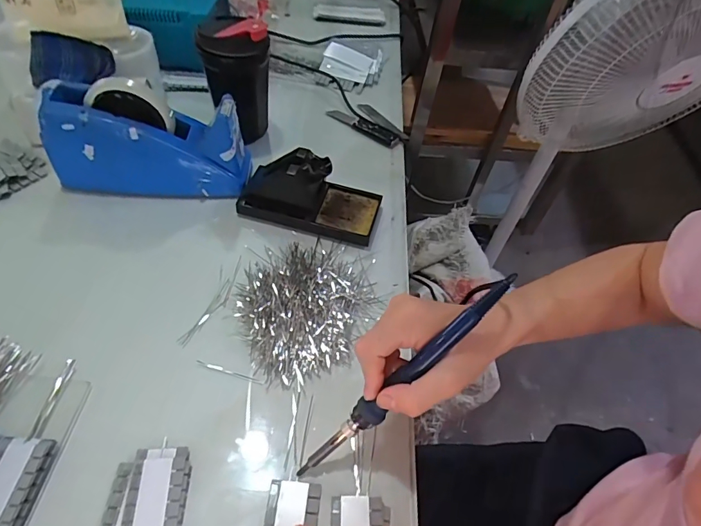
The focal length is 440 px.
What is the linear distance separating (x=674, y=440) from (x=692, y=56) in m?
1.034

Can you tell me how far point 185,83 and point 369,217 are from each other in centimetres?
37.5

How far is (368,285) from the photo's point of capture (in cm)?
47.6

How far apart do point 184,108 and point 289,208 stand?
0.903 ft

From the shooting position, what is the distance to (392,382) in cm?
31.6

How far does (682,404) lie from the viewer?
4.357 feet

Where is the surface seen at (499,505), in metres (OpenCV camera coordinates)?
(0.172, 0.281, 0.514)

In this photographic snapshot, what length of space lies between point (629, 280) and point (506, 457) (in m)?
0.261

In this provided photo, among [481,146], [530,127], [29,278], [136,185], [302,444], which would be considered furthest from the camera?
[481,146]

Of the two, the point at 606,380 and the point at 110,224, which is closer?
the point at 110,224

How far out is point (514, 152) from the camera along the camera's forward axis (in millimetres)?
1362

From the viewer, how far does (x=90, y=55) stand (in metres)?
0.523

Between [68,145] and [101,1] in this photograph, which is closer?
[68,145]

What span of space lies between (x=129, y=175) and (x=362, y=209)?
26.9 cm

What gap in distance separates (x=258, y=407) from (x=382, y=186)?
0.308 m

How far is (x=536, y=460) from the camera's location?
514 mm

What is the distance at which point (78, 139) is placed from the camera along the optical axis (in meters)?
0.471

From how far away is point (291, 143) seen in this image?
63.9cm

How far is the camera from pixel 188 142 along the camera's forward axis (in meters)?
0.497

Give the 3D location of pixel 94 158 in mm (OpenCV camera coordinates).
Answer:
(-279, -114, 484)

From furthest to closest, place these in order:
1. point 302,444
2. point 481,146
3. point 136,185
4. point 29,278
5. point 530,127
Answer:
point 481,146
point 530,127
point 136,185
point 29,278
point 302,444

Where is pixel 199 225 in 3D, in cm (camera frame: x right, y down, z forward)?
(-17.3, -4.3, 51.0)

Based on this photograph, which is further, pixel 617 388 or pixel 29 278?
pixel 617 388
